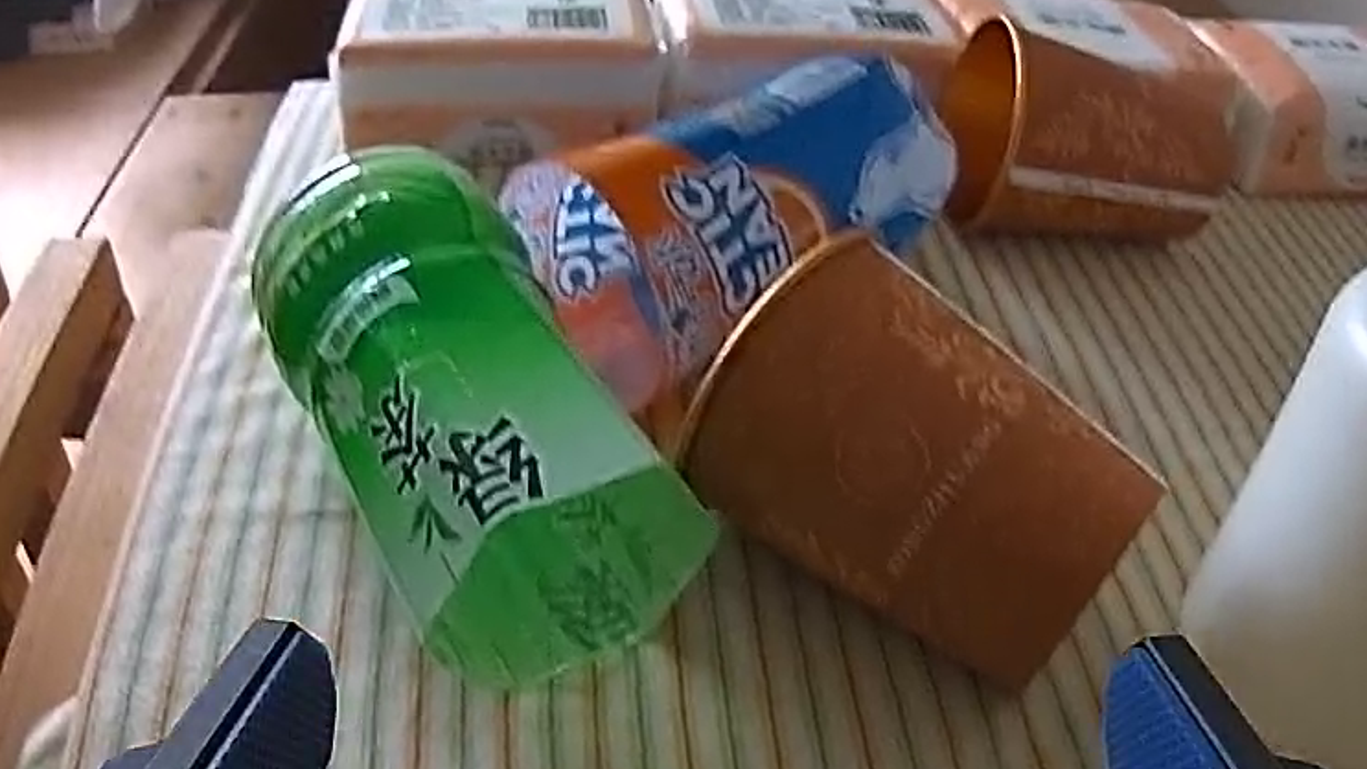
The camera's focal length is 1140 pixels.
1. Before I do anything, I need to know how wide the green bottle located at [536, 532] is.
52 mm.
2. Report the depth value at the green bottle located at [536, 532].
194 mm.
